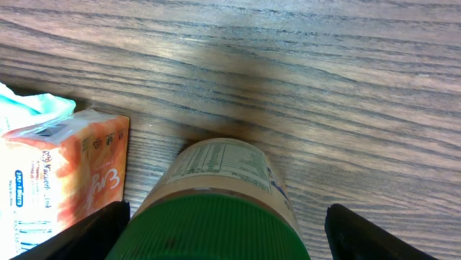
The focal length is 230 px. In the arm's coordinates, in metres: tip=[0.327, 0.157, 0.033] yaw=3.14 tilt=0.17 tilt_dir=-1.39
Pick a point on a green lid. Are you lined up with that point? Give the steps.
Green lid: at (204, 227)
Where the gripper would land: (230, 172)
Offset right in the image ≈ -0.005 m
Offset up in the image ≈ 0.018 m (as if seen from straight overhead; perspective puts the point's pixel below the landing spot)
Image right, in the arm's axes = (cos(yaw), sin(yaw)) = (cos(3.14), sin(3.14)) = (-1.000, 0.002)
Image up, in the arm's axes = (-sin(yaw), cos(yaw)) = (-0.002, -1.000)
Move = offset right × image right + offset up × image up = -0.005 × (-1.000, 0.002) + 0.018 × (-0.002, -1.000) = (0.005, -0.018) m
New position = tip + move = (0.327, 0.157) + (0.005, -0.018) = (0.332, 0.139) m
Length of the move = √(0.005² + (-0.018)²) = 0.019 m
Lined up (within 0.02 m)? 0.019 < 0.02, so yes
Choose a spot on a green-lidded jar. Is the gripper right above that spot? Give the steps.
Green-lidded jar: at (215, 214)
Where the gripper would land: (230, 172)
Offset right in the image ≈ -0.003 m
Offset up in the image ≈ 0.018 m (as if seen from straight overhead; perspective puts the point's pixel below the landing spot)
Image right, in the arm's axes = (cos(yaw), sin(yaw)) = (cos(3.14), sin(3.14)) = (-1.000, 0.002)
Image up, in the arm's axes = (-sin(yaw), cos(yaw)) = (-0.002, -1.000)
Move = offset right × image right + offset up × image up = -0.003 × (-1.000, 0.002) + 0.018 × (-0.002, -1.000) = (0.003, -0.018) m
New position = tip + move = (0.327, 0.157) + (0.003, -0.018) = (0.330, 0.139) m
Length of the move = √(0.003² + (-0.018)²) = 0.018 m
Lined up (within 0.02 m)? 0.018 < 0.02, so yes
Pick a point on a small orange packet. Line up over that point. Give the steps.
Small orange packet: at (63, 154)
Where the gripper would land: (230, 172)
Offset right in the image ≈ -0.059 m
Offset up in the image ≈ 0.027 m
Image right, in the arm's axes = (cos(yaw), sin(yaw)) = (cos(3.14), sin(3.14)) = (-1.000, 0.002)
Image up, in the arm's axes = (-sin(yaw), cos(yaw)) = (-0.002, -1.000)
Move = offset right × image right + offset up × image up = -0.059 × (-1.000, 0.002) + 0.027 × (-0.002, -1.000) = (0.059, -0.027) m
New position = tip + move = (0.327, 0.157) + (0.059, -0.027) = (0.386, 0.130) m
Length of the move = √(0.059² + (-0.027)²) = 0.065 m
Lined up before the move (within 0.02 m)? 0.065 ≥ 0.02, so no
